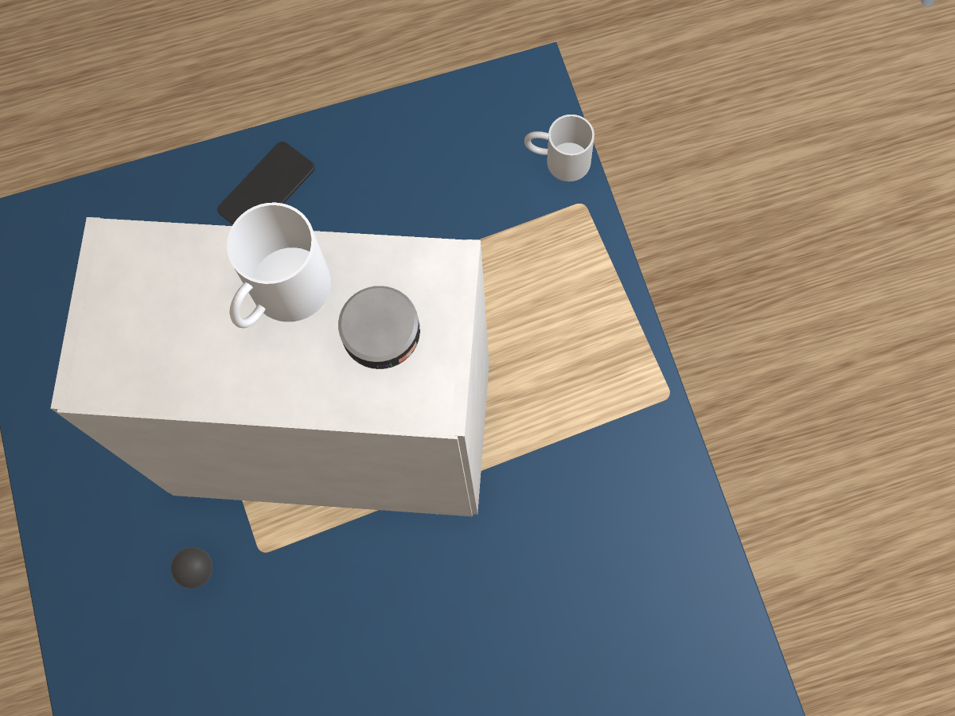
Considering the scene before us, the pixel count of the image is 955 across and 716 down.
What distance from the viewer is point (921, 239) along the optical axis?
2503 mm

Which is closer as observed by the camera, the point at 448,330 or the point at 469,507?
the point at 448,330

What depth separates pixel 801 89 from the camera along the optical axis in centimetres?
261.6

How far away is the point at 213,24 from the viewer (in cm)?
271.0

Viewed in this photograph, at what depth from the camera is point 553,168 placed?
6.054 feet

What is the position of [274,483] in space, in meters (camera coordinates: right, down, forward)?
(-0.265, 0.164, 1.583)

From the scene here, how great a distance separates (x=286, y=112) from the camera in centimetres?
263.7

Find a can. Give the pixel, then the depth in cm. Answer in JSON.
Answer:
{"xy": [379, 327], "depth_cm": 127.3}

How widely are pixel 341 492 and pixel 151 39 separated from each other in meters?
1.516

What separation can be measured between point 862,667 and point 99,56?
2043 mm

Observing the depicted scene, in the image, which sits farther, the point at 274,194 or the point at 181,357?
the point at 274,194

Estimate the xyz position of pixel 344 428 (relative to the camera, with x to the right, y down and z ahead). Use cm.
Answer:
(-14.0, 7.4, 127.7)

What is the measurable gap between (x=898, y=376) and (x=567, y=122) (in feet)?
3.296

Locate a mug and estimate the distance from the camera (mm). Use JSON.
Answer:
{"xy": [567, 142], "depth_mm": 1877}

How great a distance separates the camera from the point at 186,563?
1.646 metres

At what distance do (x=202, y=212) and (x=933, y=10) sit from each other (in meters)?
1.724

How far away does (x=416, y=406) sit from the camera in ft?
4.205

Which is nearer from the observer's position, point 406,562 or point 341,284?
point 341,284

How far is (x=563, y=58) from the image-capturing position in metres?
2.657
